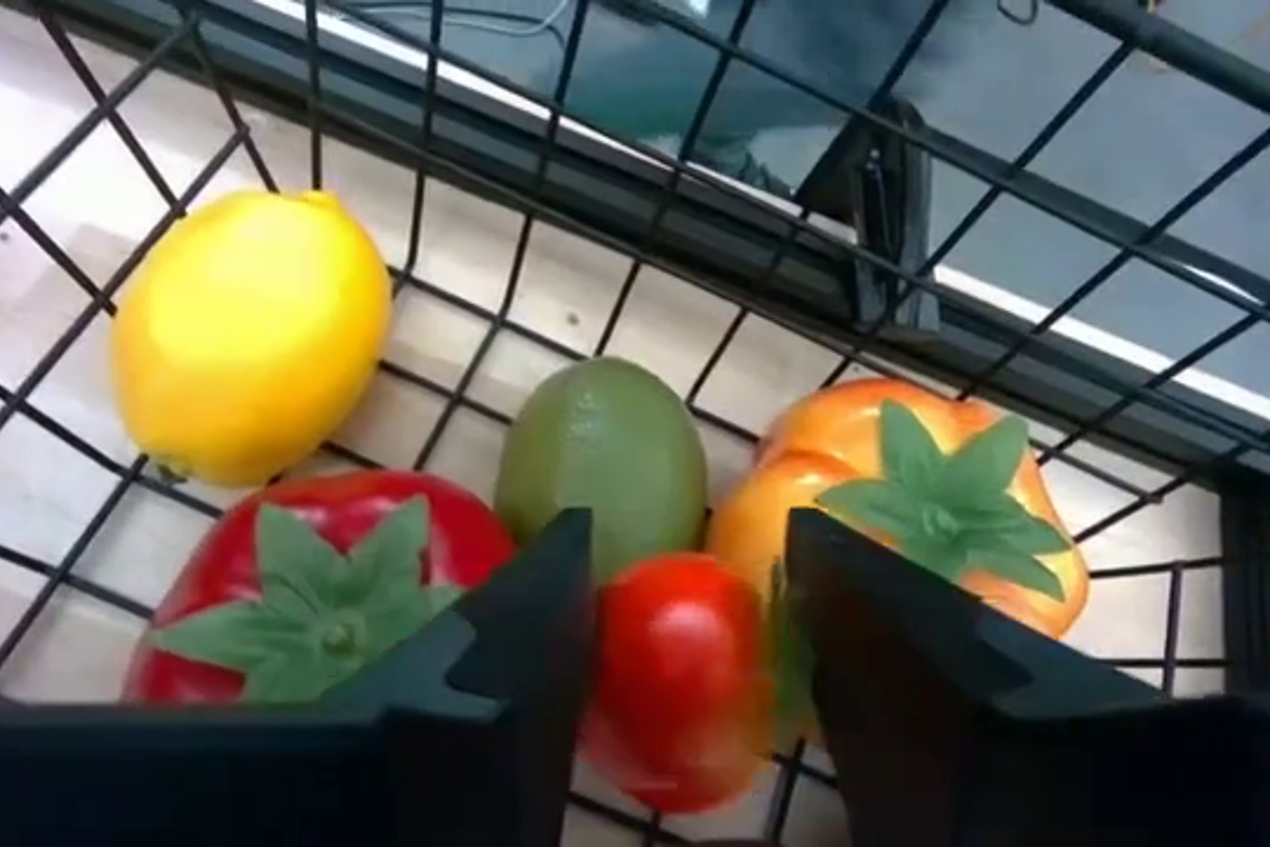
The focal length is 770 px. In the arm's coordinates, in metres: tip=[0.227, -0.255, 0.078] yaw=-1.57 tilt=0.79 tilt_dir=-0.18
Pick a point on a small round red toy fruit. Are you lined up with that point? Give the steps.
Small round red toy fruit: at (676, 671)
Spot straight below the gripper: (709, 549)
Error right in the image ≈ -0.006 m
Error up in the image ≈ -0.017 m
Image right, in the arm's axes = (cos(yaw), sin(yaw)) = (cos(-1.57), sin(-1.57)) = (0.001, -1.000)
Image up, in the arm's axes = (-sin(yaw), cos(yaw)) = (1.000, 0.001)
Move = error right × image right + error up × image up = -0.006 × (0.001, -1.000) + (-0.017) × (1.000, 0.001) = (-0.017, 0.006) m
Target = tip + move = (0.227, -0.255) + (-0.017, 0.006) = (0.210, -0.249) m
Distance to move = √((-0.017)² + 0.006²) = 0.018 m
Lined up (within 0.02 m)? 0.018 < 0.02, so yes
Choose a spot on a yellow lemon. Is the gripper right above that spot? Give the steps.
Yellow lemon: at (243, 330)
Spot straight below the gripper: (709, 549)
Error right in the image ≈ -0.082 m
Error up in the image ≈ 0.048 m
Image right, in the arm's axes = (cos(yaw), sin(yaw)) = (cos(-1.57), sin(-1.57)) = (0.001, -1.000)
Image up, in the arm's axes = (-sin(yaw), cos(yaw)) = (1.000, 0.001)
Move = error right × image right + error up × image up = -0.082 × (0.001, -1.000) + 0.048 × (1.000, 0.001) = (0.048, 0.082) m
Target = tip + move = (0.227, -0.255) + (0.048, 0.082) = (0.275, -0.173) m
Distance to move = √(0.048² + 0.082²) = 0.095 m
Lined up (within 0.02 m)? 0.095 ≥ 0.02, so no
